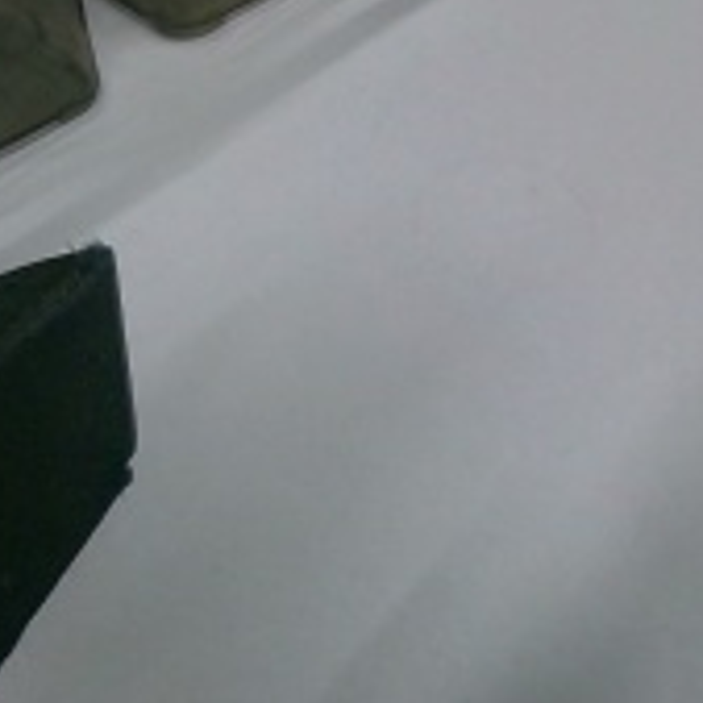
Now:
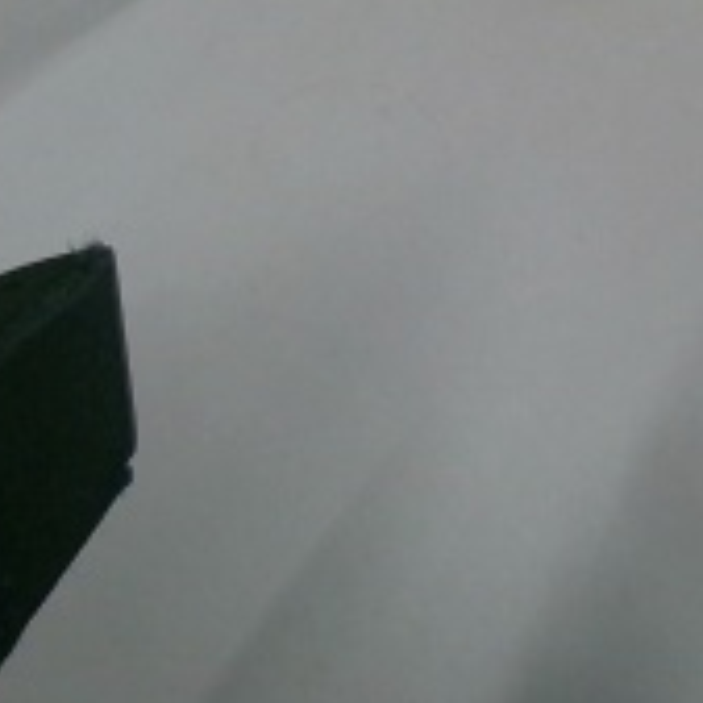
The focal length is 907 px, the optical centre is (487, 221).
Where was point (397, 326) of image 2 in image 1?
[538, 393]
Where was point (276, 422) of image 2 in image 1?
[426, 474]
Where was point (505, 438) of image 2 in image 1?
[635, 508]
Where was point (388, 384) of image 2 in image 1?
[529, 447]
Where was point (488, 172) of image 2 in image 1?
[627, 252]
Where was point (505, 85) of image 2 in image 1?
[645, 168]
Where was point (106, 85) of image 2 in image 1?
[285, 151]
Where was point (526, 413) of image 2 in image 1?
[656, 486]
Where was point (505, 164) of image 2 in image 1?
[643, 245]
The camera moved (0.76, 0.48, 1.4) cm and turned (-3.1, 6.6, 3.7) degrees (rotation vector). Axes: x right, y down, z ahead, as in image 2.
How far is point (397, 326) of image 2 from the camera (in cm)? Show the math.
Same point in image 1: (538, 393)
Lens distortion: small
With the camera's turn undone = (538, 393) rotated by (3.1, -6.6, -3.7) degrees = (443, 342)
Shift in x = 443 − 397 = 46 px
Pixels from centre = 443 − 487 = -44 px
Depth = (focal length × move right − pixels from centre × move ahead) ÷ shift = (907 × 0.76 − (-44) × 1.4) ÷ 46 = (689.32 − (-61.6)) ÷ 46 = 750.92 ÷ 46 = 16.3 cm
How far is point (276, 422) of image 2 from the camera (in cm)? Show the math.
Same point in image 1: (426, 474)
Lens distortion: small
With the camera's turn undone = (426, 474) rotated by (3.1, -6.6, -3.7) degrees = (336, 432)
Shift in x = 336 − 276 = 60 px
Pixels from centre = 336 − 487 = -151 px
Depth = (focal length × move right − pixels from centre × move ahead) ÷ shift = (907 × 0.76 − (-151) × 1.4) ÷ 60 = (689.32 − (-211.4)) ÷ 60 = 900.72 ÷ 60 = 15.0 cm
